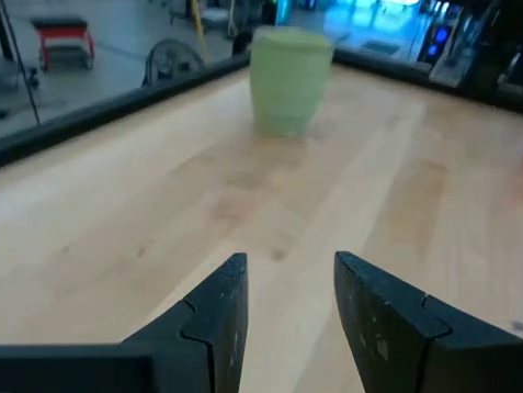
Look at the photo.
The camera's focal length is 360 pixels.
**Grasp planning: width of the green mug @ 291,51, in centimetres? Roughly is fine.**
I'd say 8 centimetres.

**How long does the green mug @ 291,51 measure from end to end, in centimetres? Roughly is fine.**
I make the green mug @ 291,51 about 13 centimetres.

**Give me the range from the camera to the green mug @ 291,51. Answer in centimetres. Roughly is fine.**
I'd estimate 35 centimetres.

